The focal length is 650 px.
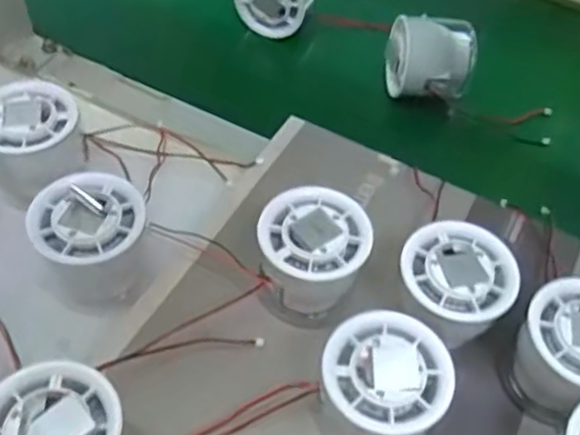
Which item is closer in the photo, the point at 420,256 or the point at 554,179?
the point at 420,256

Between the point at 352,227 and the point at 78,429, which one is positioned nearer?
the point at 78,429

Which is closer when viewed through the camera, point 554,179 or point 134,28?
point 554,179

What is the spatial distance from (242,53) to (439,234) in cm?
29.8

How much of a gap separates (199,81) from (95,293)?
0.344 m

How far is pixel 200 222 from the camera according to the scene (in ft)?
1.319

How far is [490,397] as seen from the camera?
13.16 inches

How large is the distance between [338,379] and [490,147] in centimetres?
27.2

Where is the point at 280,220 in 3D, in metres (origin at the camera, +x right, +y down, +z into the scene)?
(-0.005, 0.002, 0.335)

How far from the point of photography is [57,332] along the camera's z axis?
351mm

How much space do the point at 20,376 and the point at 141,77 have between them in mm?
416

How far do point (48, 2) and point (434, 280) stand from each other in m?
0.420

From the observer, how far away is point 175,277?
1.201 feet

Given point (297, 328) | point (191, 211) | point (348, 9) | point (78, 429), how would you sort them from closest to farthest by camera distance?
point (78, 429) < point (297, 328) < point (191, 211) < point (348, 9)

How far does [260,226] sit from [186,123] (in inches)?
6.45

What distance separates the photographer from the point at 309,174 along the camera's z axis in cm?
42.6

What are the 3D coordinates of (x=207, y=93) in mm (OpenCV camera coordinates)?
(-83, -126, 663)

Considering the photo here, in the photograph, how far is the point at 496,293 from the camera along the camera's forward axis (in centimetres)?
31.8

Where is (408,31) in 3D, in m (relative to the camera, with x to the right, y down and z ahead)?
(0.085, -0.133, 0.465)

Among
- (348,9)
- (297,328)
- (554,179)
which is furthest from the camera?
(348,9)

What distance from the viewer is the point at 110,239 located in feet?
1.077

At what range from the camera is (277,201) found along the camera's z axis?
0.340m

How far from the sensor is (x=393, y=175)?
42.7 cm
